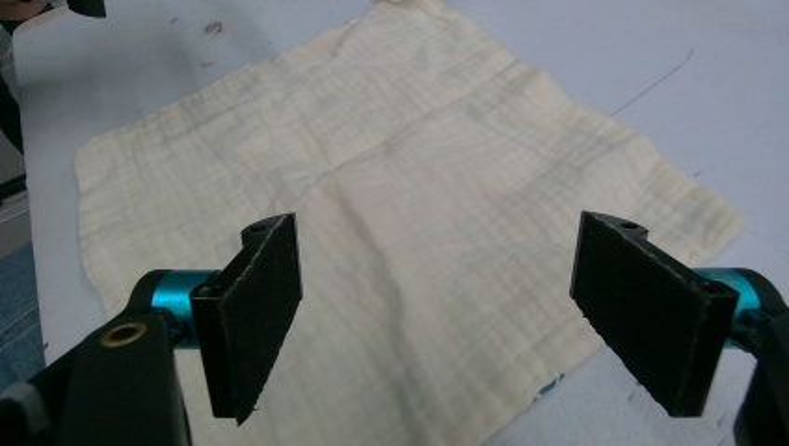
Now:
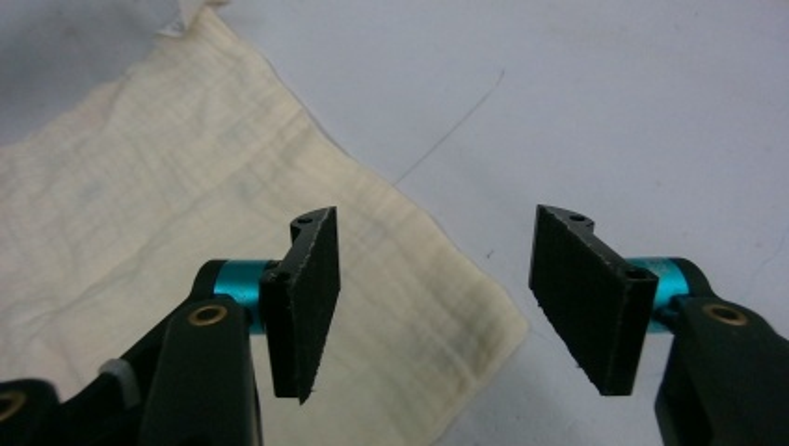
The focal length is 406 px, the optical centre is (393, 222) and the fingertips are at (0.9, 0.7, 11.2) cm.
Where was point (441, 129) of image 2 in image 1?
[641, 84]
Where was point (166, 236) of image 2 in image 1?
[411, 133]
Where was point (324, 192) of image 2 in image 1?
[547, 116]
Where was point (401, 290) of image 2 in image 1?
[627, 187]
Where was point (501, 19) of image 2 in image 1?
[685, 14]
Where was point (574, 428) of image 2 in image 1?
out of view
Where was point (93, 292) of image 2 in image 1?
[352, 164]
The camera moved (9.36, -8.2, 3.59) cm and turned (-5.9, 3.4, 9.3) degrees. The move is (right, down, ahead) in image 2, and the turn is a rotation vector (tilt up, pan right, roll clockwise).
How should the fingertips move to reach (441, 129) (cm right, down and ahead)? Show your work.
Match in image 1: (641, 84)
Lens distortion: small
Corrected for the turn = (641, 84) rotated by (5.9, -3.4, -9.3) degrees = (591, 3)
Parallax in x = 591 − 441 = 150 px
Pixels from centre = 591 − 393 = 198 px
Depth = (focal length × move right − pixels from centre × move ahead) ÷ parallax = (406 × 9.36 − 198 × 3.59) ÷ 150 = (3800.16 − 710.82) ÷ 150 = 3089.34 ÷ 150 = 20.6 cm
Right of the camera = (x − centre x) × depth ÷ focal length = (441 − 393) × 20.6 ÷ 406 = 2.4 cm
Down from the camera = (y − centre y) × depth ÷ focal length = (129 − 222) × 20.6 ÷ 406 = -4.7 cm
From the fingertips = (right, down, depth) − fingertips = (2.4, -4.7, 20.6) − (0.9, 0.7, 11.2) = (1.5, -5.4, 9.4) cm
Would the fingertips close on that exact spot? no
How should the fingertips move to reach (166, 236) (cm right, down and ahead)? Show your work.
Match in image 1: (411, 133)
Lens distortion: small
Corrected for the turn = (411, 133) rotated by (5.9, -3.4, -9.3) degrees = (369, 88)
Parallax in x = 369 − 166 = 203 px
Pixels from centre = 369 − 393 = -24 px
Depth = (focal length × move right − pixels from centre × move ahead) ÷ parallax = (406 × 9.36 − (-24) × 3.59) ÷ 203 = (3800.16 − (-86.16)) ÷ 203 = 3886.32 ÷ 203 = 19.1 cm
Right of the camera = (x − centre x) × depth ÷ focal length = (166 − 393) × 19.1 ÷ 406 = -10.7 cm
Down from the camera = (y − centre y) × depth ÷ focal length = (236 − 222) × 19.1 ÷ 406 = 0.7 cm
From the fingertips = (right, down, depth) − fingertips = (-10.7, 0.7, 19.1) − (0.9, 0.7, 11.2) = (-11.6, 0.0, 7.9) cm
Would the fingertips close on that exact spot? no
